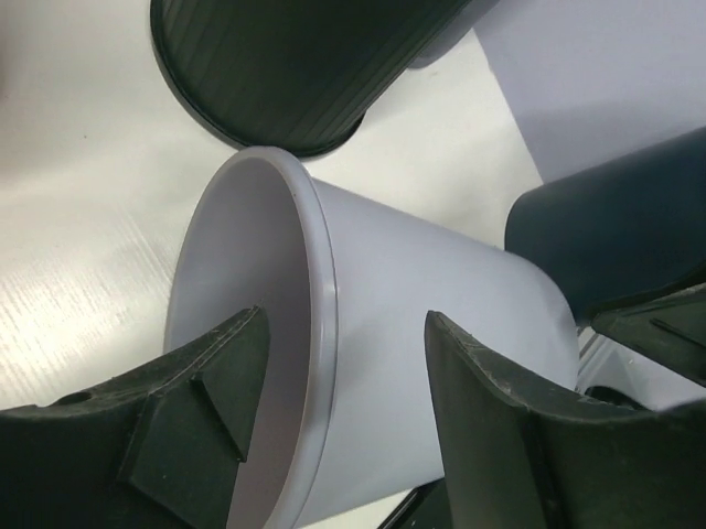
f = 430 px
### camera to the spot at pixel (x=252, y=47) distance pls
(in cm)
32.5cm.

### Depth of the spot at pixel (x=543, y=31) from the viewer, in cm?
62.5cm.

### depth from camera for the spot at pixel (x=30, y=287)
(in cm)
32.4cm.

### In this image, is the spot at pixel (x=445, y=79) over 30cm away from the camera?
Yes.

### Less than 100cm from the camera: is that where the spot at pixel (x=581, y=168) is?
Yes.

